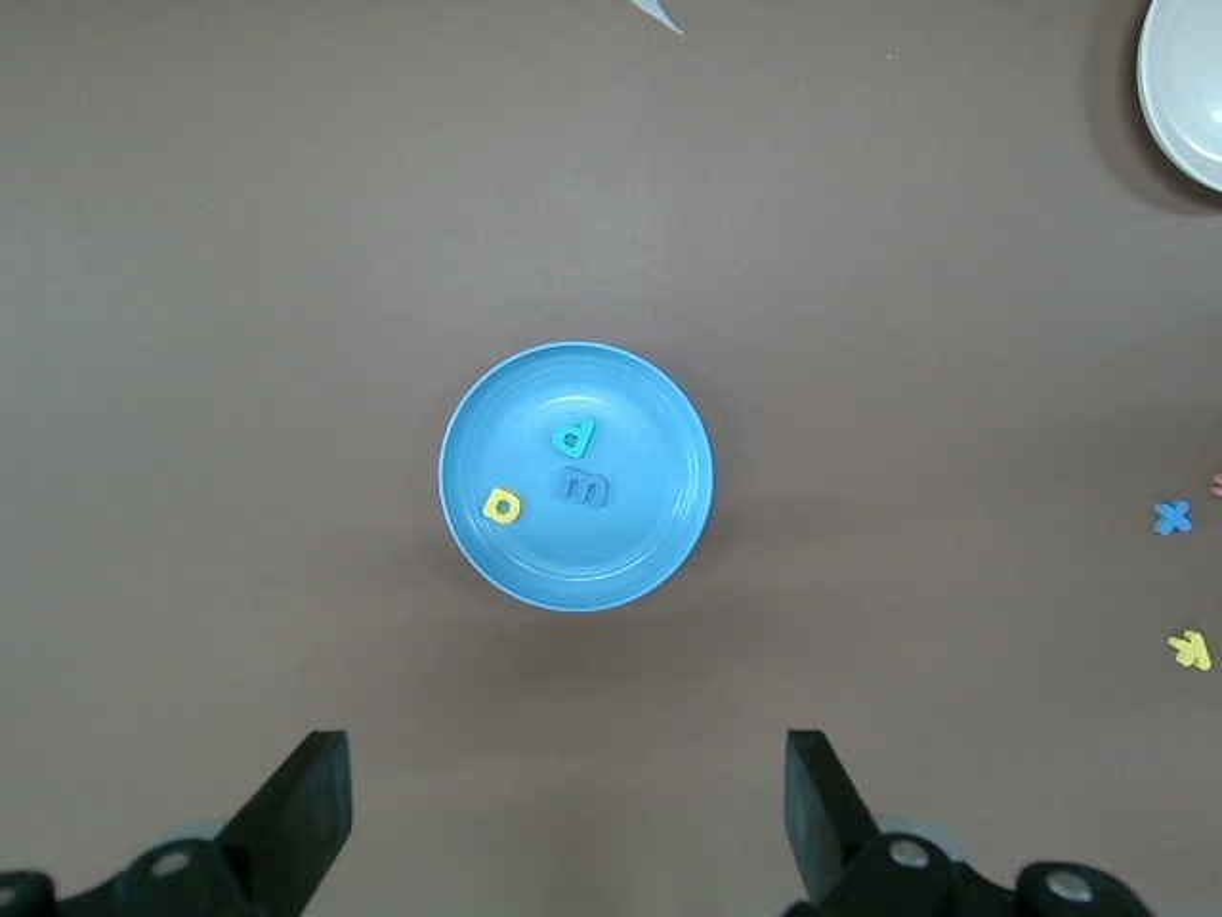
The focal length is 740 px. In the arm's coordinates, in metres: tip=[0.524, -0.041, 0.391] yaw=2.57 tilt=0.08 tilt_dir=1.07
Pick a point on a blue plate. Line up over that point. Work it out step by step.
Blue plate: at (640, 405)
Spot straight below the gripper: (600, 460)
Offset right in the image ~ 0.030 m
Offset up in the image ~ 0.041 m
Image right, in the arm's axes = (cos(yaw), sin(yaw)) = (cos(2.57), sin(2.57)) = (-0.841, 0.541)
Image up, in the arm's axes = (-sin(yaw), cos(yaw)) = (-0.541, -0.841)
Move = offset right * image right + offset up * image up = 0.030 * (-0.841, 0.541) + 0.041 * (-0.541, -0.841) = (-0.047, -0.018) m
Goal = tip + move = (0.524, -0.041) + (-0.047, -0.018) = (0.477, -0.059) m
Length of the move = sqrt((-0.047)**2 + (-0.018)**2) = 0.050 m
Lined up before moving (within 0.02 m)? 0.050 >= 0.02, so no
